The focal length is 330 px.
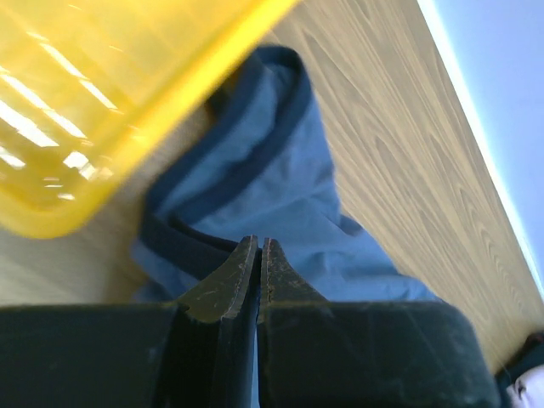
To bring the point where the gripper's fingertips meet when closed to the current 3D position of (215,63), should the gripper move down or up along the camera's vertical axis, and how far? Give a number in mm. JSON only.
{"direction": "up", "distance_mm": 91}

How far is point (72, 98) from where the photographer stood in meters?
0.19

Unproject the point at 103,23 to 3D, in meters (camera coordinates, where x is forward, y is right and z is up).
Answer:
(0.192, -0.100, 0.108)

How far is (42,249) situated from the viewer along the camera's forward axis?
0.19 metres

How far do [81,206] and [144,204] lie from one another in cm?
7.6

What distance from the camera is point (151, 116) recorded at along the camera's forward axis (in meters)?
0.16

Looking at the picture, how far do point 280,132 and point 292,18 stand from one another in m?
0.10

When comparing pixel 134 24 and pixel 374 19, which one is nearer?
pixel 134 24

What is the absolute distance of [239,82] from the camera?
0.23 meters

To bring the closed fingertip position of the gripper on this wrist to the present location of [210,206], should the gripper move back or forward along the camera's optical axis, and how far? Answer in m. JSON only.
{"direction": "forward", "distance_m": 0.081}

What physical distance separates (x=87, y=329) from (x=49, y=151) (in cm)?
19.3

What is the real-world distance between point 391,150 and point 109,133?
0.27m

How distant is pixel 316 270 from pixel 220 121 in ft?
0.46

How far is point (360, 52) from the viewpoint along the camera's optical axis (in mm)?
306

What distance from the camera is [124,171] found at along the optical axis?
0.15 metres

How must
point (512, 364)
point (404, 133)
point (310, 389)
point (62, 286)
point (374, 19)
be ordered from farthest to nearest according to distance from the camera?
point (512, 364), point (404, 133), point (374, 19), point (62, 286), point (310, 389)

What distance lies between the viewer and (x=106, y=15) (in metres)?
0.19

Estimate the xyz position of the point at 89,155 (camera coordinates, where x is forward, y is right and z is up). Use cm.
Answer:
(19.5, -10.9, 3.2)

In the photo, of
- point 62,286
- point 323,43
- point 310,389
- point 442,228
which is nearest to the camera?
point 310,389

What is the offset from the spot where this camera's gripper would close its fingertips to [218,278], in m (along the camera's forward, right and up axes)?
(-0.054, -0.010, -0.004)

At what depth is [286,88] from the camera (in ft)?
0.80

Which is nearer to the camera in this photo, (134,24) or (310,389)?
(310,389)

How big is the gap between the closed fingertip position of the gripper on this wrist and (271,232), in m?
0.11

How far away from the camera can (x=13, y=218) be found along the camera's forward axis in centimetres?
13.3

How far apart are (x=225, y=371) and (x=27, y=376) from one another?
0.04 meters

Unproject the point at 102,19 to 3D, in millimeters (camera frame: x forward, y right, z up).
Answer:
(192, -100, 110)

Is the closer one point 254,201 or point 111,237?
point 111,237
